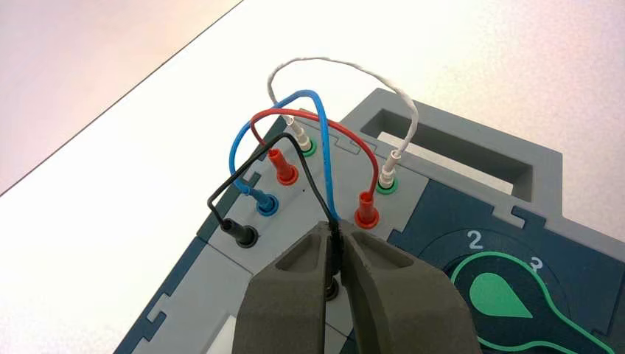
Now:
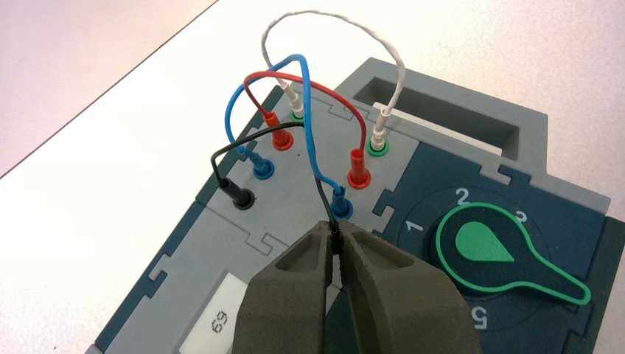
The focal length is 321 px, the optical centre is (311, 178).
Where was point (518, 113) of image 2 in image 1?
[531, 151]
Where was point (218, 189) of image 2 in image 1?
[219, 227]
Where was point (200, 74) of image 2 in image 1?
[202, 94]
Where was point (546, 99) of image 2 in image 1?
[555, 126]
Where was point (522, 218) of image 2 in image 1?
[538, 265]
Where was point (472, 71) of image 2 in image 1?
[479, 96]
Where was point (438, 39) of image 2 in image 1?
[444, 62]
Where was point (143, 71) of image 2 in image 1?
[144, 89]
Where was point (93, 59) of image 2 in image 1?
[94, 77]
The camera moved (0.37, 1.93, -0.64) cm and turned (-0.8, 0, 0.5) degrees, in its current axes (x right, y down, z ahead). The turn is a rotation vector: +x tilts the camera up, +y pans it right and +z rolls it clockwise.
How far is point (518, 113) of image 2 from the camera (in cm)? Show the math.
Same point in image 1: (531, 151)
Lens distortion: small
Without the rotation = (531, 151) rotated by (0.8, 0, -0.5) degrees = (531, 145)
Parallax in y = 145 - 113 = 32 px
Pixels from centre = 145 - 178 = -33 px
Depth = (focal length * move down - pixels from centre * move ahead) / parallax = (321 * 1.93 - (-33) * (-0.64)) / 32 = (619.53 - 21.12) / 32 = 598.41 / 32 = 18.7 cm
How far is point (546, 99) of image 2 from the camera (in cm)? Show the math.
Same point in image 1: (555, 126)
Lens distortion: small
Without the rotation = (555, 126) rotated by (0.8, 0, -0.5) degrees = (555, 119)
Parallax in y = 119 - 99 = 20 px
Pixels from centre = 119 - 178 = -59 px
Depth = (focal length * move down - pixels from centre * move ahead) / parallax = (321 * 1.93 - (-59) * (-0.64)) / 20 = (619.53 - 37.76) / 20 = 581.77 / 20 = 29.1 cm
